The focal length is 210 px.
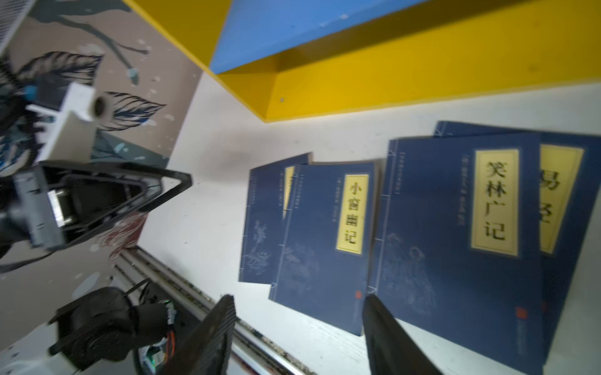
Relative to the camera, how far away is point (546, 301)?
16.3cm

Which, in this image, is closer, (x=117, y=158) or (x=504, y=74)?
(x=504, y=74)

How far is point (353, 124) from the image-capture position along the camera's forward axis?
32.7 centimetres

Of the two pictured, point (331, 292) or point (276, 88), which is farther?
point (276, 88)

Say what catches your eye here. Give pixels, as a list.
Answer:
- bottom navy book (572,259)

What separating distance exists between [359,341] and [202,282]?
29.5cm

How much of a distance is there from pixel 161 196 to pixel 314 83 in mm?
294

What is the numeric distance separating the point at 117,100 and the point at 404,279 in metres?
0.74

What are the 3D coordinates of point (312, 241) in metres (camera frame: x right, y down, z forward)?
(0.017, 0.073, 0.285)

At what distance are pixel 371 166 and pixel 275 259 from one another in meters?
0.18

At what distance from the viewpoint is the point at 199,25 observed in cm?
29.8

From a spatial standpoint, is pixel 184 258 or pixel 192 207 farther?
pixel 192 207

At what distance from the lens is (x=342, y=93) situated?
338 millimetres

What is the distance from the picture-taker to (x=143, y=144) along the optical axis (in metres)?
0.61

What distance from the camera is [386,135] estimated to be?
11.58 inches

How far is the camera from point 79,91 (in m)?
0.20

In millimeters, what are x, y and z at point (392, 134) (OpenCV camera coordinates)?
(127, -63, 290)

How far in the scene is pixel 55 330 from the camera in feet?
0.92
